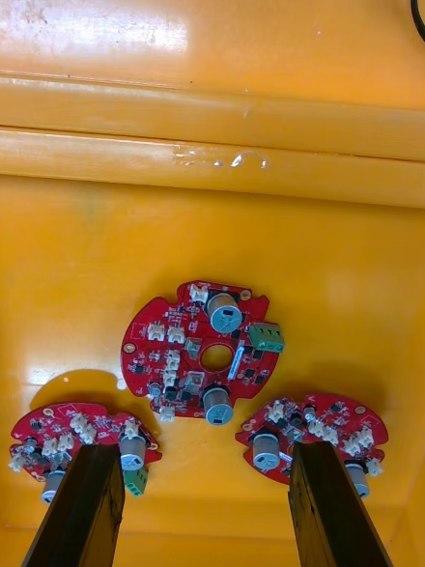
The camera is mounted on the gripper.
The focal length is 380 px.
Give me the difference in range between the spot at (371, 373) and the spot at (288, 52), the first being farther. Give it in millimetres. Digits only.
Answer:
65
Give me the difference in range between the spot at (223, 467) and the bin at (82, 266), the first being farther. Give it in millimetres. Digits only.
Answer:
61
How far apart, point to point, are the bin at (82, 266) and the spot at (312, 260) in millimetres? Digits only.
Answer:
122
